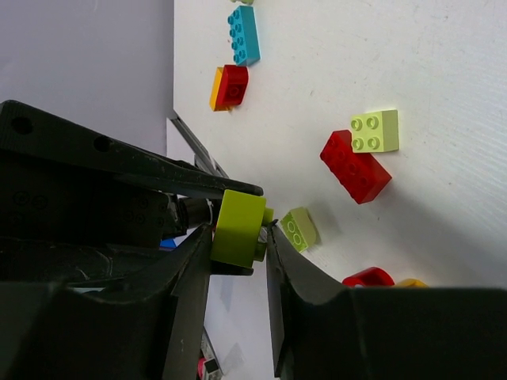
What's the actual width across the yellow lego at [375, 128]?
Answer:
3.5 centimetres.
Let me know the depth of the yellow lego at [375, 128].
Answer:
24.2 centimetres.
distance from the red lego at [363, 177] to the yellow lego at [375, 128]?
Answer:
4.2 centimetres.
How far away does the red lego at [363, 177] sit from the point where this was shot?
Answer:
26.0 centimetres.
